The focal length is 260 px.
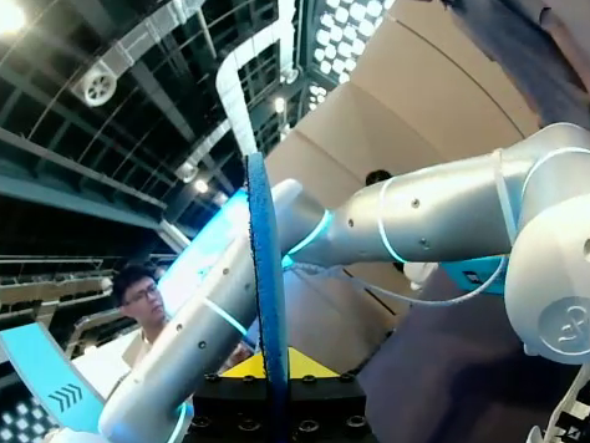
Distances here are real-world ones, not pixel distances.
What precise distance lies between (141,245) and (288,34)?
308.60 inches

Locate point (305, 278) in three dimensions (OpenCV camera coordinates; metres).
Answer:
(0.083, 0.431, 1.975)

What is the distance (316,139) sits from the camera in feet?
6.880

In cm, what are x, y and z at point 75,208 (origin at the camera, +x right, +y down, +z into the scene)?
(-509.5, -49.9, 455.5)

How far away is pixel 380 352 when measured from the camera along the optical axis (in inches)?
32.75

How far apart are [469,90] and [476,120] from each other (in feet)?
0.895

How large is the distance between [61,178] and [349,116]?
20.602 feet

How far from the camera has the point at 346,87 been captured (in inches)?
85.26

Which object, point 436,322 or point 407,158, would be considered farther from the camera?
point 407,158

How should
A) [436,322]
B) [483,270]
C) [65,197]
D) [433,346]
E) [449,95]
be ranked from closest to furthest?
[483,270], [433,346], [436,322], [449,95], [65,197]

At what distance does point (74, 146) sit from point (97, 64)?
6.720ft

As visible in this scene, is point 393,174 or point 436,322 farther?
point 393,174

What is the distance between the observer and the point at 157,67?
4.775 m

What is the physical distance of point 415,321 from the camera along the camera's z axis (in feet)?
2.619

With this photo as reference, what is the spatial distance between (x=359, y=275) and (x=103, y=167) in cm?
660.8

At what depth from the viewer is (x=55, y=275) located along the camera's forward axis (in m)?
4.720

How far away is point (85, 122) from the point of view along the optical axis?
13.755 feet

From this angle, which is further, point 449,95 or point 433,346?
point 449,95

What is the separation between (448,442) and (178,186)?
29.343 feet

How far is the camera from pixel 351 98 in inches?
84.85

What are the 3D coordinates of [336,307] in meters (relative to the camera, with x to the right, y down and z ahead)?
(0.335, 0.674, 1.968)

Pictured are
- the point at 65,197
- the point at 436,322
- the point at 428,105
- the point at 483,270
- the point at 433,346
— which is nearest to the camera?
the point at 483,270

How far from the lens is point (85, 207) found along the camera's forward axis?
4.841 meters
